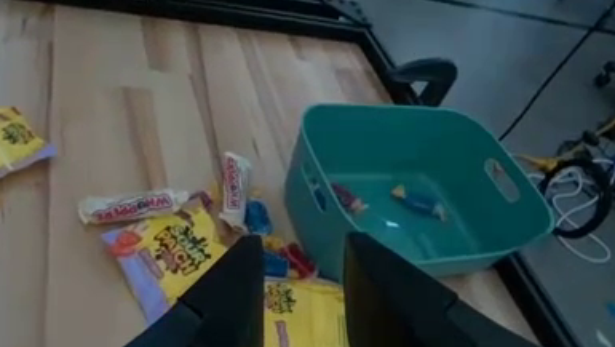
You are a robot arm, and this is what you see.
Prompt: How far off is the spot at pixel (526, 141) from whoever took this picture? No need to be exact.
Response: 248 centimetres

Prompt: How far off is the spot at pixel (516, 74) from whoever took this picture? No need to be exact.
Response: 294 centimetres

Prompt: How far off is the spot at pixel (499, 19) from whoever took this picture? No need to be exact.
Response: 343 centimetres

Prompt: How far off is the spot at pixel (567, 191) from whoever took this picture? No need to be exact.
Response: 219 centimetres

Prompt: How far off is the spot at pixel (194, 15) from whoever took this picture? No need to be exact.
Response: 60 centimetres

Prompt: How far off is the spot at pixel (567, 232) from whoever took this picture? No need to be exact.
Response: 198 centimetres

